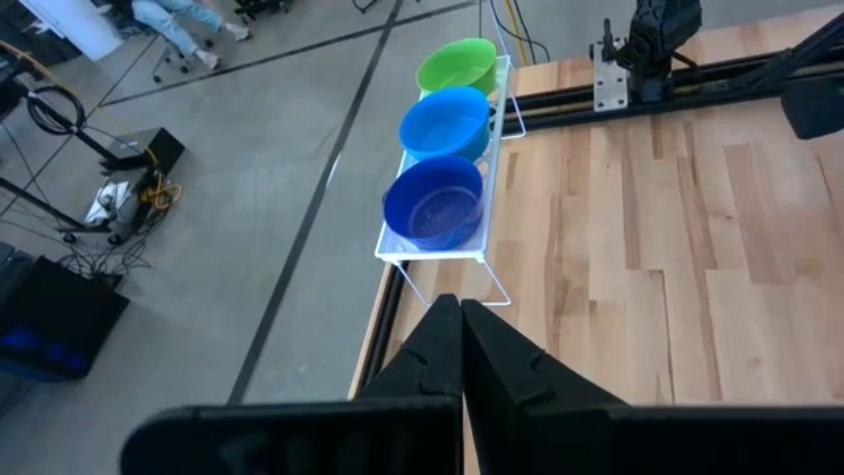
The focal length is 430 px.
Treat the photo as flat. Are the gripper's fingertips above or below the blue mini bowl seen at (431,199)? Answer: In the photo, the gripper's fingertips are below the blue mini bowl seen at (431,199).
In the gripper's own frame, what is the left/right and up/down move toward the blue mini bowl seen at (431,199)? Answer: Move 0.4 centimetres to the left and 7.9 centimetres down.
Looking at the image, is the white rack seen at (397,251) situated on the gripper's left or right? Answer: My answer: left.
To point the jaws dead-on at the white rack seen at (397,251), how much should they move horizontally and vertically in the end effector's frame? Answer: To line the gripper up with the white rack seen at (397,251) in its own frame, it should move 4.4 centimetres to the left and 12.6 centimetres down.
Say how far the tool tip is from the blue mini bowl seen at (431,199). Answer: That's about 43.3 centimetres.
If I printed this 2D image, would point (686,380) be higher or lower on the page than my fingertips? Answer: In the 2D image, point (686,380) appears lower than the fingertips.
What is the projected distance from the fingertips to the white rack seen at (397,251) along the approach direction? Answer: 36.9 centimetres from the fingertips.
